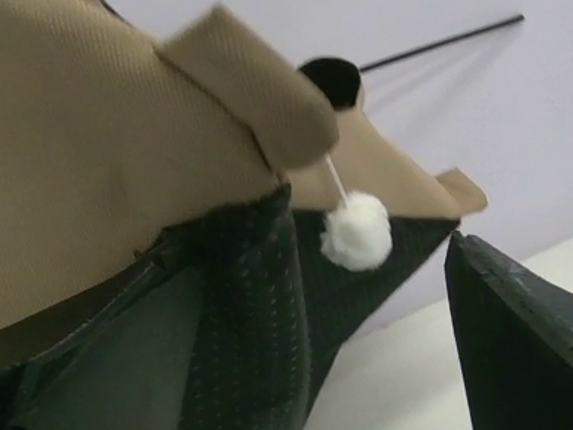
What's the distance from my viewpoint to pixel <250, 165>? Approx. 13.3 cm
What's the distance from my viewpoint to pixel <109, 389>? Approx. 9.2 cm
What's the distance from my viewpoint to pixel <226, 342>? Approx. 16.0 cm
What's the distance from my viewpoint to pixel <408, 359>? Approx. 57.4 cm
